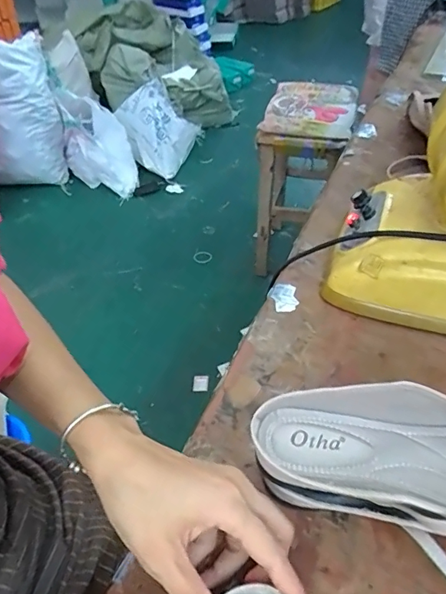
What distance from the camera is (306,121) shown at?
4.055ft

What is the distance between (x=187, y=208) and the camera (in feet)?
6.639

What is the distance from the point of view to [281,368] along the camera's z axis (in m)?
0.436

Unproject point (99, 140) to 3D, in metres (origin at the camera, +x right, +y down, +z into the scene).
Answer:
(-0.530, -0.674, 1.962)

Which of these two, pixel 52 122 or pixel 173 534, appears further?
pixel 52 122

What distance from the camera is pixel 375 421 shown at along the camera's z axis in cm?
33.7

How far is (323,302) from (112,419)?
26.3cm

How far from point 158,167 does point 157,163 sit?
0.067 ft

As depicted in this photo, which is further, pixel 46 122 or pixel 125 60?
pixel 125 60

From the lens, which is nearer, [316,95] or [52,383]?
[52,383]

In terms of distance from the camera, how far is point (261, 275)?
5.186 ft

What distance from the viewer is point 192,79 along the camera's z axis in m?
2.392

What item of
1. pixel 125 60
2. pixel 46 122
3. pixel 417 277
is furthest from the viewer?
pixel 125 60

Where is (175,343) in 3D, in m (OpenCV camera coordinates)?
(-0.148, 0.144, 1.434)

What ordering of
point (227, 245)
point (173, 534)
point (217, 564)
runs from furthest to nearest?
point (227, 245) > point (217, 564) > point (173, 534)

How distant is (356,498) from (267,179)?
3.657 feet

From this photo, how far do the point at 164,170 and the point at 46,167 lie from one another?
0.534 meters

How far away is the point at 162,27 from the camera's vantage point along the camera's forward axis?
2.470 meters

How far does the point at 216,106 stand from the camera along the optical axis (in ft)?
7.961

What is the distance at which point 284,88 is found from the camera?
4.749 ft

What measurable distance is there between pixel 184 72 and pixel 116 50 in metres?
0.380

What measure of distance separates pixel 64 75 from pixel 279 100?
1449mm

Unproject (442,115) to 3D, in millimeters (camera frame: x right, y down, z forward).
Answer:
(205, -170, 422)
